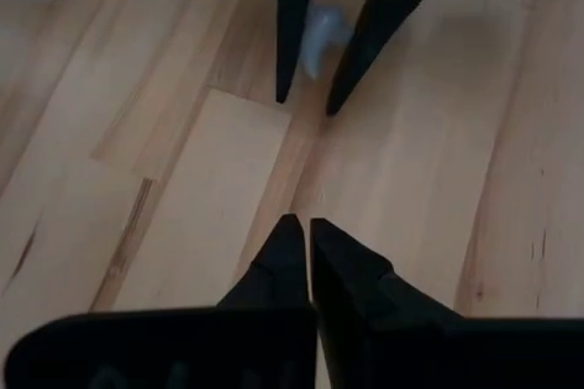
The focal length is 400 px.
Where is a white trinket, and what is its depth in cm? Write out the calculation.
Position in the image: (325, 35)
Endpoints: (318, 75), (333, 6)
Size in pixels = √((333 − 318)² + (75 − 6)²) = 71 px
True size ≈ 3.0 cm
Depth = focal length × true size ÷ size in pixels = 400 × 3.0 ÷ 71 = 16.9 cm
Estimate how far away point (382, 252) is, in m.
0.170
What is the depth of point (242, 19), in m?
0.196
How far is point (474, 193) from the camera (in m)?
0.176
